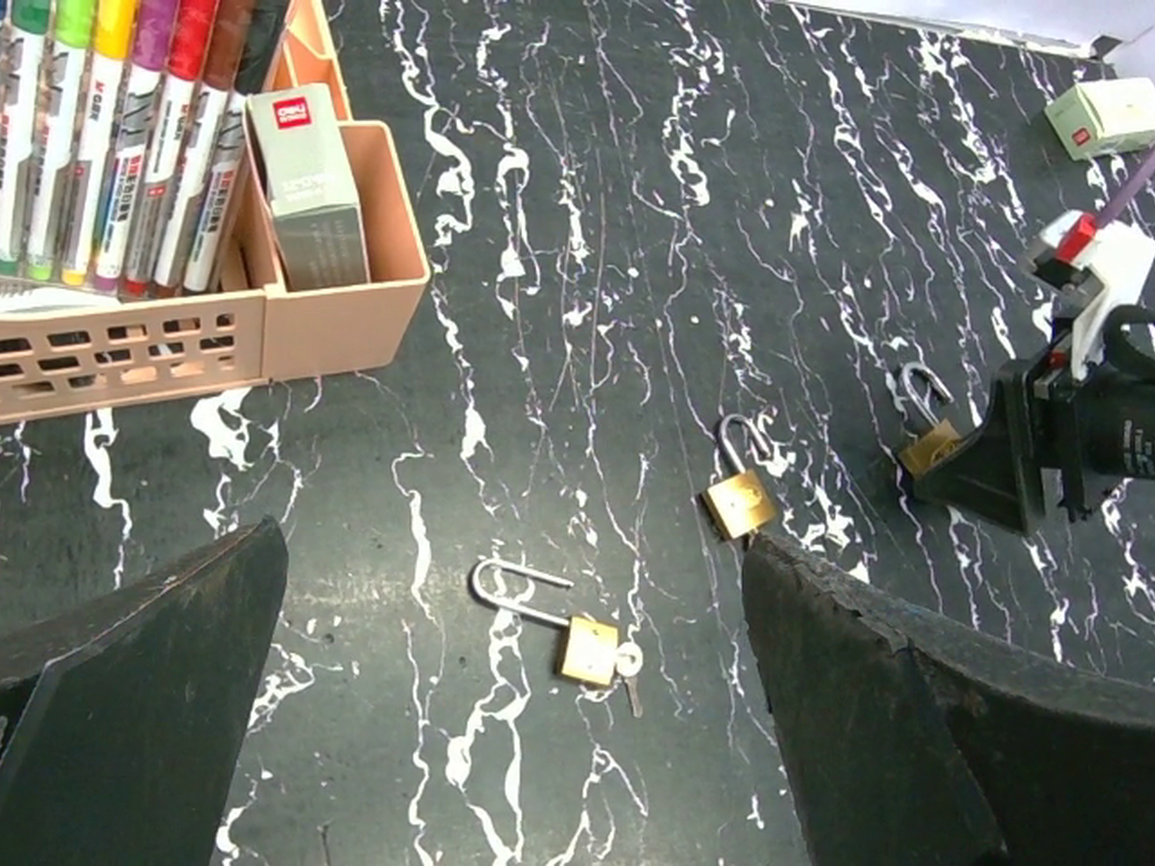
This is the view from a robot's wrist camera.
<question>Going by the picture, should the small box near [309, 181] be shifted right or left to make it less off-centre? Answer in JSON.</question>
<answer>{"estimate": "right"}</answer>
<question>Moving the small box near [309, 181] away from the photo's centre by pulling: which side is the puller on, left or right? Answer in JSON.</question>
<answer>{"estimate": "left"}</answer>
